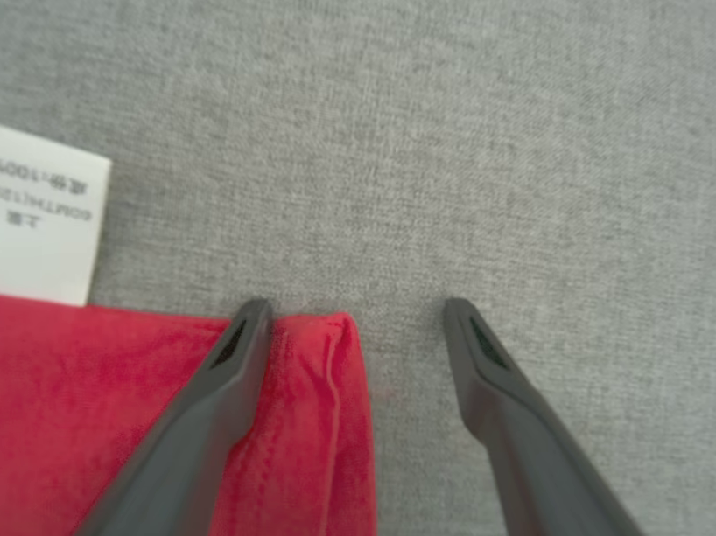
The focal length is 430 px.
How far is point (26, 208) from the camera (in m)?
0.080
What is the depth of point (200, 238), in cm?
9.0
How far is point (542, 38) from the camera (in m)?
0.112
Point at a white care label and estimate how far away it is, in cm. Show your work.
Position in the image: (16, 207)
Opposite edges: (6, 294), (27, 134)
Size in the image = sqrt((27 - 6)**2 + (294 - 134)**2) = 161 px
Real size ~ 3.1 cm
Depth = focal length * real size / size in the image = 430 * 3.1 / 161 = 8.3 cm
